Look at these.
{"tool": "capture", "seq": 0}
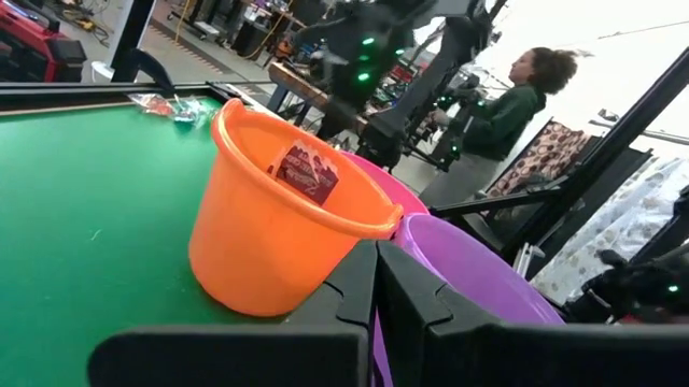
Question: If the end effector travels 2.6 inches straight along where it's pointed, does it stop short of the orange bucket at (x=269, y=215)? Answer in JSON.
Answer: {"estimate": true}

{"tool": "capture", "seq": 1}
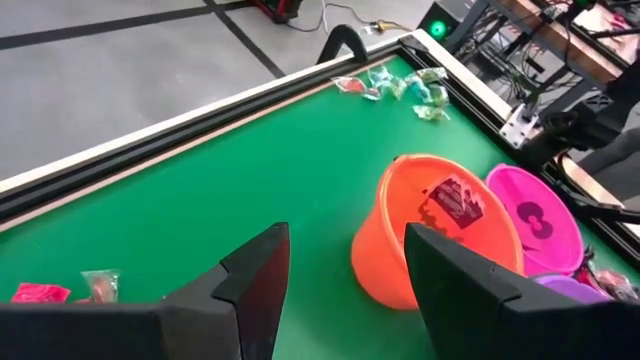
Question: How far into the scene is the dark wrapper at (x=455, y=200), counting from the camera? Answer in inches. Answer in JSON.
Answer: {"estimate_in": 15.3}

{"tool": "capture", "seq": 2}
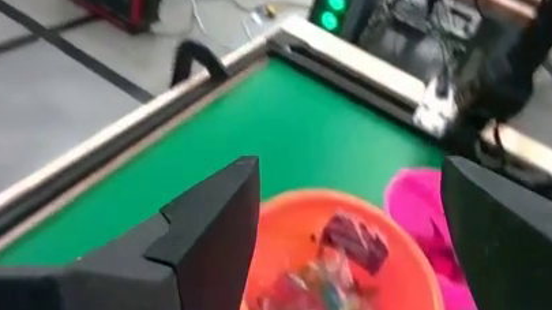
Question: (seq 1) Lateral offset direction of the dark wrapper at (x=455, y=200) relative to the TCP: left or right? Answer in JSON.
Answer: {"estimate": "right"}

